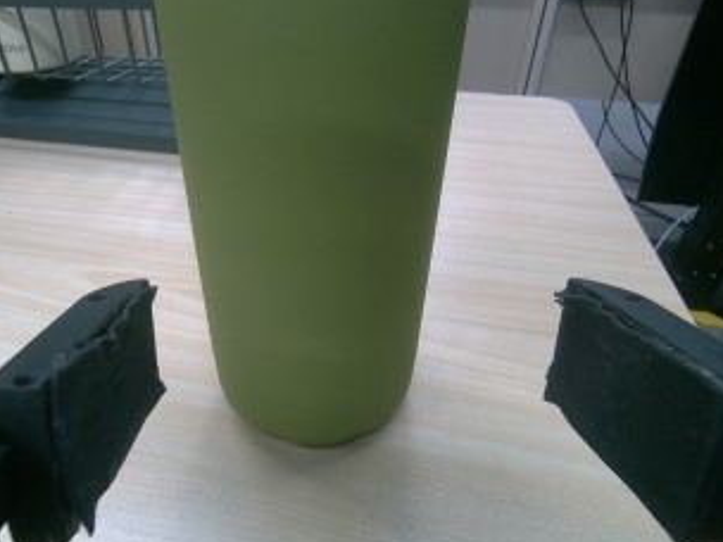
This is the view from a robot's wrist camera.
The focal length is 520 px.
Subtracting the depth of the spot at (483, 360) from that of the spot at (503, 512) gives -5 cm.
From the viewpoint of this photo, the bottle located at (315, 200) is 12 cm away.
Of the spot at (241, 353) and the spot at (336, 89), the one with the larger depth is the spot at (241, 353).
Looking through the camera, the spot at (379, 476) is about 16 cm away.
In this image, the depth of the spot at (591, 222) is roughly 31 cm.
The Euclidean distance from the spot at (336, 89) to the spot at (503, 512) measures 13 cm.
